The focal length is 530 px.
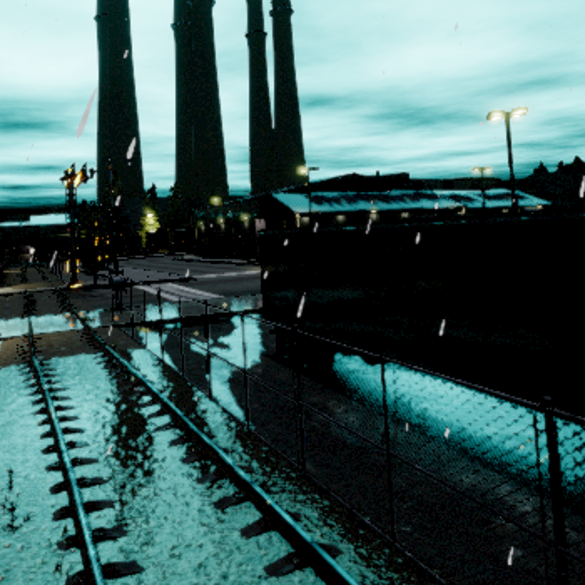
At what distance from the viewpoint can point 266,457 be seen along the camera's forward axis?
354 inches

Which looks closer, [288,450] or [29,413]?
[288,450]

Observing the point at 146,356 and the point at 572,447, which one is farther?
the point at 146,356

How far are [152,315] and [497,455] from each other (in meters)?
17.4

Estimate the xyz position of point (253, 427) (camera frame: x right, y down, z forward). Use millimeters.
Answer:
(-798, 2432, 10512)

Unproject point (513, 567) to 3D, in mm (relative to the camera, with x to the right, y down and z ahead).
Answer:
(2446, 3022, 6904)

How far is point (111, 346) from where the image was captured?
16.9 metres

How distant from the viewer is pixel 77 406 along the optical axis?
11.4 meters

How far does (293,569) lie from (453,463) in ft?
14.5

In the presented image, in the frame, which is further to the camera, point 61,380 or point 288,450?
point 61,380

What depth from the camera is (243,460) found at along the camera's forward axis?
8684mm

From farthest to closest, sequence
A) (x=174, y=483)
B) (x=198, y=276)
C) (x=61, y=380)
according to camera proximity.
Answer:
(x=198, y=276)
(x=61, y=380)
(x=174, y=483)

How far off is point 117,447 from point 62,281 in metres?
41.4

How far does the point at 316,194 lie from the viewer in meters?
64.6

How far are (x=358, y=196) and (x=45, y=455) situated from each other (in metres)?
60.4

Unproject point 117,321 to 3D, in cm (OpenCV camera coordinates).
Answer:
(-753, 117, 2271)

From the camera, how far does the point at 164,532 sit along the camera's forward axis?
675cm

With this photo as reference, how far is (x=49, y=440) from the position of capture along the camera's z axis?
9604 mm

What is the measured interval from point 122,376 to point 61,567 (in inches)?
319

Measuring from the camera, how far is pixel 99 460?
346 inches

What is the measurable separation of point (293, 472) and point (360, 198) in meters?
59.6

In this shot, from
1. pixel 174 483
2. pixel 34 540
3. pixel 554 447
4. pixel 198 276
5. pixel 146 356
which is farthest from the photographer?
pixel 198 276

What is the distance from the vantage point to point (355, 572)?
236 inches
